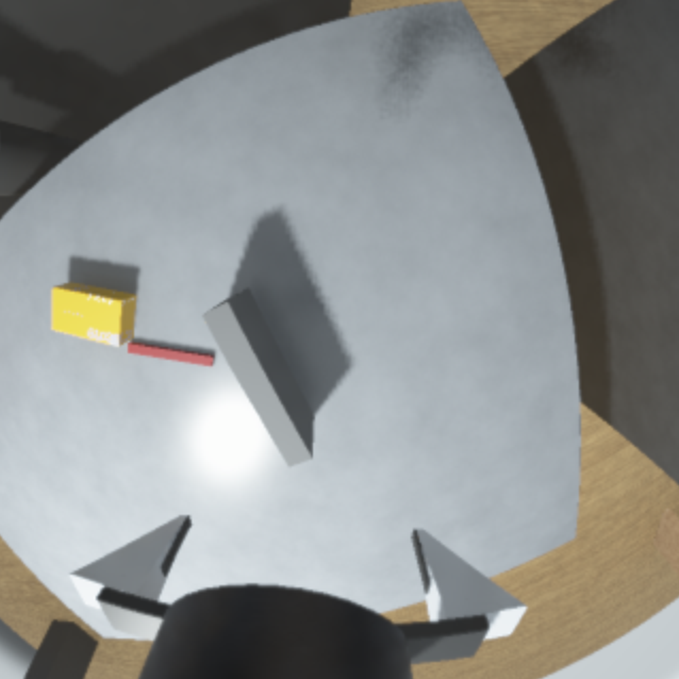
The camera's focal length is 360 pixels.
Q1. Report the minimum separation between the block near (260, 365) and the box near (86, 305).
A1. Around 0.088 m.

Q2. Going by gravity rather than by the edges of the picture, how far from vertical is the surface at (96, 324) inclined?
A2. Around 90°.

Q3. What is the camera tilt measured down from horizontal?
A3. Around 74°.

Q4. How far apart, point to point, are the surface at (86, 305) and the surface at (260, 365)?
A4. Around 0.175 m.

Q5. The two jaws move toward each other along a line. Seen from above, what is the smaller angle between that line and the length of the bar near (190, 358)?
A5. Around 8°.

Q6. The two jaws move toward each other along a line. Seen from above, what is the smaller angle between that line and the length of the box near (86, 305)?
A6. Around 12°.

